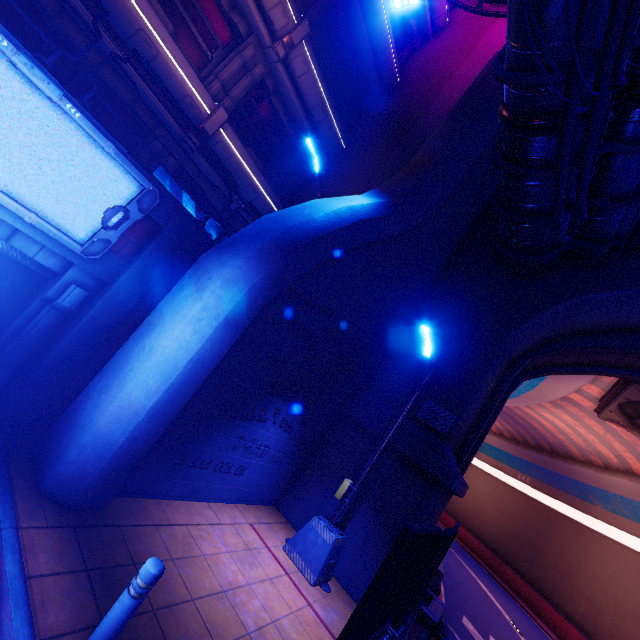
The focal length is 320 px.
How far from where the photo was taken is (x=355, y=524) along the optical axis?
27.7 ft

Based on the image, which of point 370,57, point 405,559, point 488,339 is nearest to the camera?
point 405,559

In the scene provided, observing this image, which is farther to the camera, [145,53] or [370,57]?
[370,57]

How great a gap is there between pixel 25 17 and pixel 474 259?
1179 centimetres

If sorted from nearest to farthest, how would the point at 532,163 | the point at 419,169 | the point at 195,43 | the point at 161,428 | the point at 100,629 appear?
the point at 100,629 < the point at 161,428 < the point at 532,163 < the point at 419,169 < the point at 195,43

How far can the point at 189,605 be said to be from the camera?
178 inches

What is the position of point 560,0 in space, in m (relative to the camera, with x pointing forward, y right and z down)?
(4.91, 3.69, -4.90)

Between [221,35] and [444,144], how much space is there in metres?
8.58

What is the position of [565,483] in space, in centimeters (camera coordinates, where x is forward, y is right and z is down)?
(2762, 2119, 1411)

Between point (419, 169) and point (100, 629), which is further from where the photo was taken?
point (419, 169)

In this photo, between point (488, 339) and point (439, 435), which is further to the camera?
point (488, 339)

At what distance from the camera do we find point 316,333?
7.69 meters

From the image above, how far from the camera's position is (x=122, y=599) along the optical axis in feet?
10.3

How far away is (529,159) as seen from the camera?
7.17 metres

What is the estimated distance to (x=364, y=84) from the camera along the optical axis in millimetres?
15625

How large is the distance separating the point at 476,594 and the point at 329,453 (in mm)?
15882

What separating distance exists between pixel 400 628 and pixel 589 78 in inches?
408

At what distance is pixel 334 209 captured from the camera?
6.51m

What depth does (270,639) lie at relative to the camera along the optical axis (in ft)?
16.2

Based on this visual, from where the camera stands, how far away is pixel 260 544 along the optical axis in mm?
7148

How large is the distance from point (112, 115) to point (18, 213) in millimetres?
7504

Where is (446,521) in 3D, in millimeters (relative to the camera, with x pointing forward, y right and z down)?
(35812, 14157, 22551)

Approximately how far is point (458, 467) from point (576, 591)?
2333 centimetres
